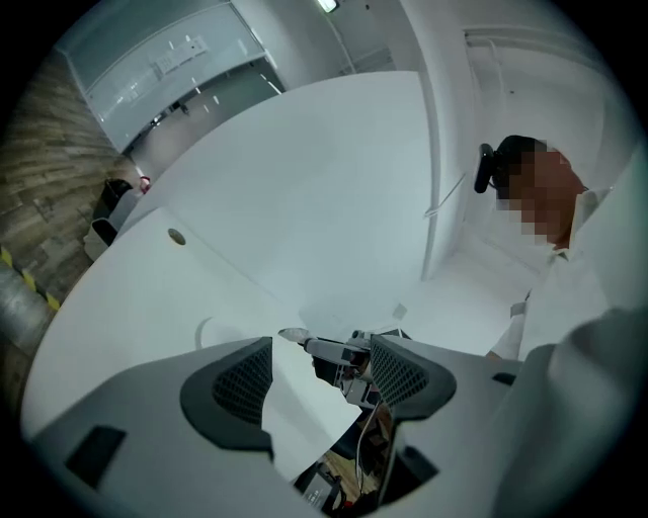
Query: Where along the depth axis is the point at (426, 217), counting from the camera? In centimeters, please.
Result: roughly 123 cm
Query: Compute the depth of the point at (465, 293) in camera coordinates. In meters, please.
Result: roughly 1.86 m
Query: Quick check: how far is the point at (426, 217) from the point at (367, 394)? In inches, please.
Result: roughly 58 in
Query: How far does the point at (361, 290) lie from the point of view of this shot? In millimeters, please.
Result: roughly 1262 mm
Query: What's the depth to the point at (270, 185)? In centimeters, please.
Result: roughly 51 cm
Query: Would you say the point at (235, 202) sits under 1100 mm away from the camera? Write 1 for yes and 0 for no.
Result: 1
